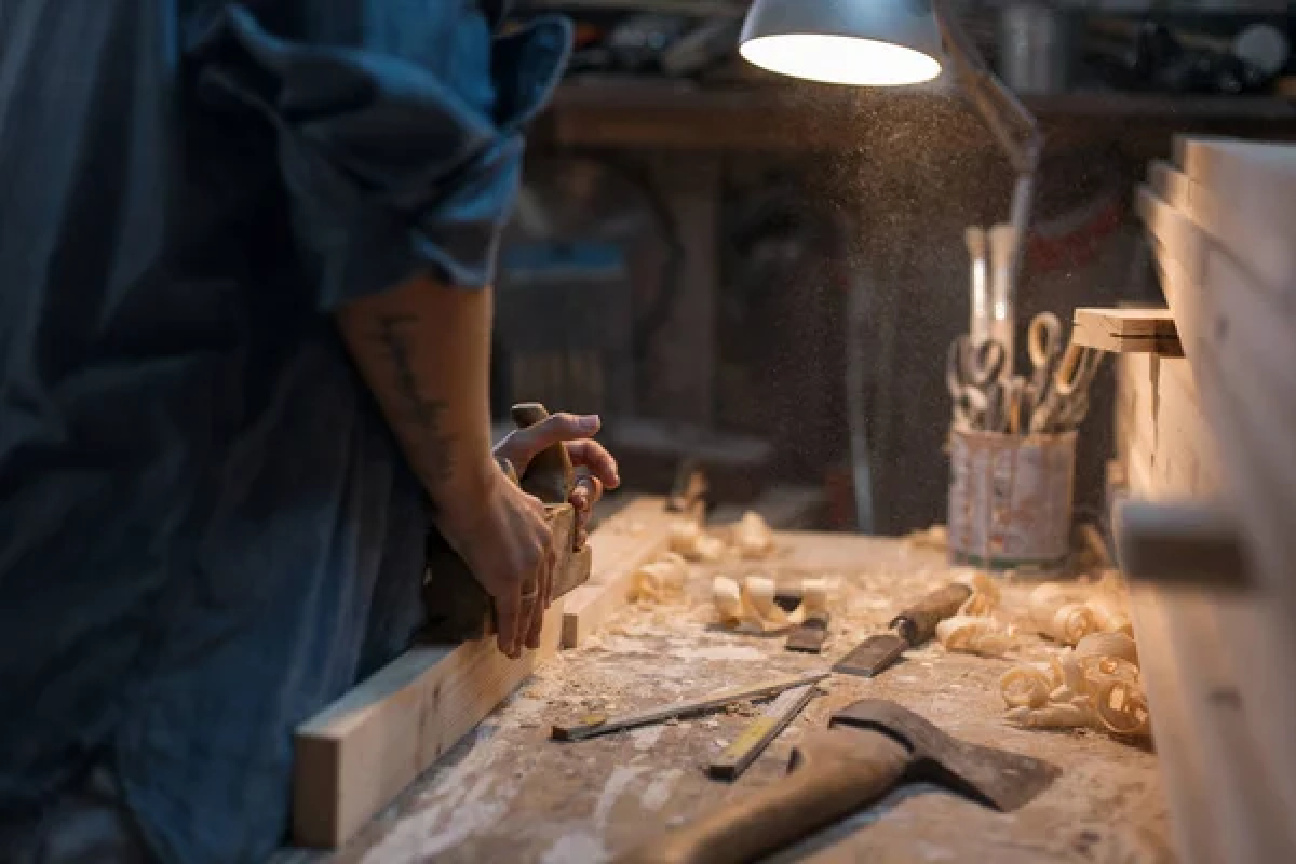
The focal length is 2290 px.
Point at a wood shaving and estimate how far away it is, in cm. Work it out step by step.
Location: (1081, 690)
Edge pixels: (1003, 696), (1141, 683)
Size in the image = sqrt((1141 - 1003)^2 + (696 - 683)^2) = 139 px
True size ≈ 9.2 cm
Depth = focal length * true size / size in the image = 2290 * 9.2 / 139 = 151.6 cm
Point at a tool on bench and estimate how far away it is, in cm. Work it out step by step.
Location: (679, 707)
Edge pixels: (551, 735), (826, 675)
Size in the image = sqrt((826 - 551)^2 + (735 - 675)^2) = 281 px
True size ≈ 17.9 cm
Depth = focal length * true size / size in the image = 2290 * 17.9 / 281 = 145.9 cm
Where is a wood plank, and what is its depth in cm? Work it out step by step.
Location: (398, 731)
Edge pixels: (292, 813), (560, 603)
Size in the image = sqrt((560 - 292)^2 + (813 - 603)^2) = 340 px
True size ≈ 20.0 cm
Depth = focal length * true size / size in the image = 2290 * 20.0 / 340 = 134.7 cm
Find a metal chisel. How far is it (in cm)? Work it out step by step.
Location: (903, 631)
Edge pixels: (845, 672), (970, 588)
Size in the image = sqrt((970 - 845)^2 + (672 - 588)^2) = 151 px
True size ≈ 11.2 cm
Depth = focal length * true size / size in the image = 2290 * 11.2 / 151 = 169.9 cm
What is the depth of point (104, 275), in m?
1.258
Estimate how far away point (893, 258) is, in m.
2.361
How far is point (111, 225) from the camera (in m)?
1.259
